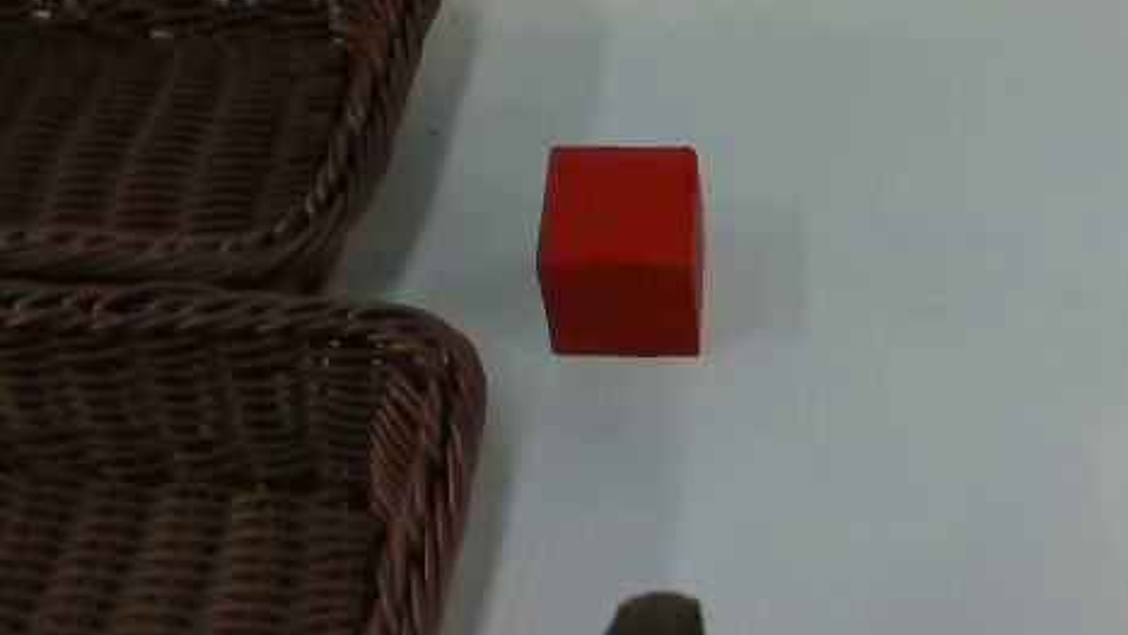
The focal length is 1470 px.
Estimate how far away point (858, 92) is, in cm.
56.4
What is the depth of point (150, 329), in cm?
41.0
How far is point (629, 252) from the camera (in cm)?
44.6
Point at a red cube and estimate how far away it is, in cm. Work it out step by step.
Position in the image: (619, 245)
Opposite edges: (619, 148), (619, 353)
Apparent span = 353 − 148 = 205 px
Real span ≈ 6.6 cm
Distance from the camera = focal length × real span ÷ apparent span = 1470 × 6.6 ÷ 205 = 47.3 cm
